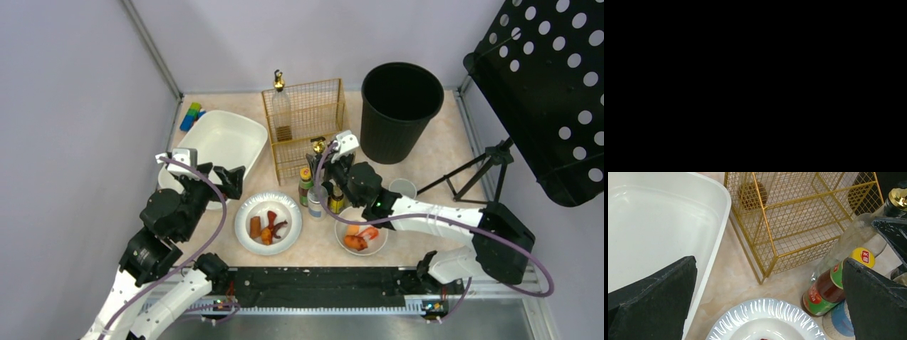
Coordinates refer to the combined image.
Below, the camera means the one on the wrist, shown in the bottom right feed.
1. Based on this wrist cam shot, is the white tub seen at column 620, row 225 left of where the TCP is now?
Yes.
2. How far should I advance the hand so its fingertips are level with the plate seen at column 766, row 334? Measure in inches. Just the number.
2.4
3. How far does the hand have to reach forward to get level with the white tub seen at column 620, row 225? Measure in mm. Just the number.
244
